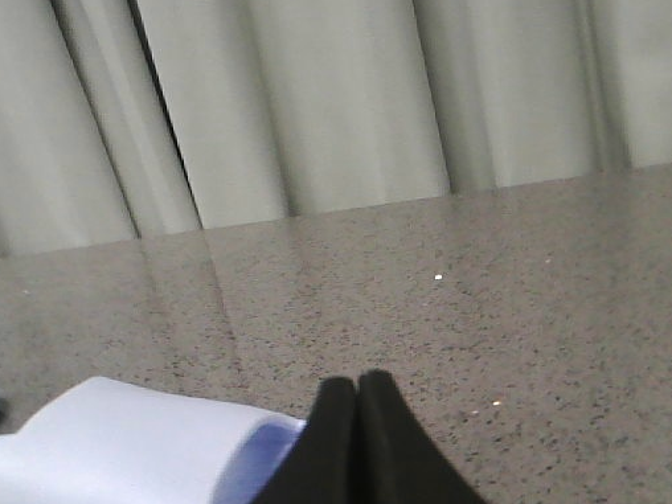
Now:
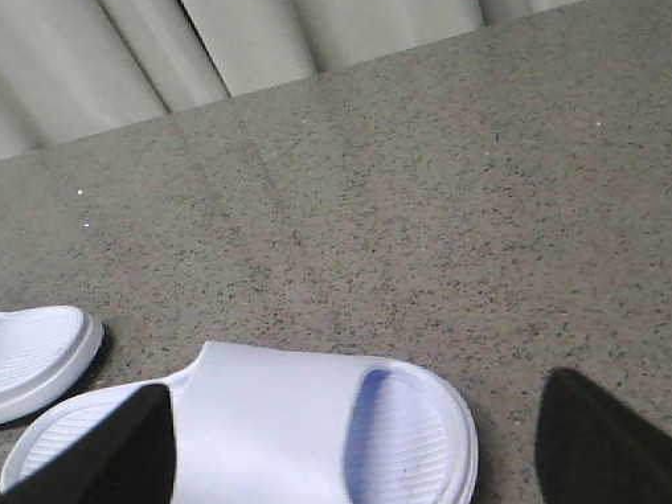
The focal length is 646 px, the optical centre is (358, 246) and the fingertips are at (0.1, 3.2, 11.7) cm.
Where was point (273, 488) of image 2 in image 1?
out of view
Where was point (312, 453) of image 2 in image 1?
[178, 485]
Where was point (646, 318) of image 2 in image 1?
[582, 411]
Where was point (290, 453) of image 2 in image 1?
[153, 480]
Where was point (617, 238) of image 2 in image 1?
[557, 345]
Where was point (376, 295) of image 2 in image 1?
[302, 382]
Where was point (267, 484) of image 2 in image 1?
out of view
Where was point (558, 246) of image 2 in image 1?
[498, 349]
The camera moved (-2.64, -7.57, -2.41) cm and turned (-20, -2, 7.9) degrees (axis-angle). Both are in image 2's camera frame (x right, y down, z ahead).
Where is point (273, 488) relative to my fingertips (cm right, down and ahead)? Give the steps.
Same point in image 1: out of view, so can't triangulate
Depth ≈ 24.9 cm
Right of the camera = (x − centre x) × depth ÷ focal length = (273 − 358) × 24.9 ÷ 646 = -3.3 cm
Down from the camera = (y − centre y) × depth ÷ focal length = (488 − 246) × 24.9 ÷ 646 = 9.3 cm
From the fingertips = (right, down, depth) − fingertips = (-3.3, 9.3, 24.9) − (0.1, 3.2, 11.7) = (-3.4, 6.1, 13.2) cm
Would the fingertips close on that exact spot? no
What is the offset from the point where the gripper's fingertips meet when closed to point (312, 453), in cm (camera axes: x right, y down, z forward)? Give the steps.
Same point in image 1: (178, 485)
Lens distortion: small
Without the rotation = (178, 485) rotated by (20, 2, -7.9) degrees = (230, 268)
Shift in y = 268 − 453 = -185 px
Pixels from centre = 268 − 246 = 22 px
Depth = (focal length × move down − pixels from centre × move ahead) ÷ shift = (646 × (-7.57) − 22 × (-2.41)) ÷ (-185) = (-4890.22 − (-53.02)) ÷ (-185) = -4837.2 ÷ (-185) = 26.1 cm
Right of the camera = (x − centre x) × depth ÷ focal length = (312 − 358) × 26.1 ÷ 646 = -1.9 cm
Down from the camera = (y − centre y) × depth ÷ focal length = (453 − 246) × 26.1 ÷ 646 = 8.4 cm
From the fingertips = (right, down, depth) − fingertips = (-1.9, 8.4, 26.1) − (0.1, 3.2, 11.7) = (-2.0, 5.2, 14.4) cm
Would the fingertips close on that exact spot? no
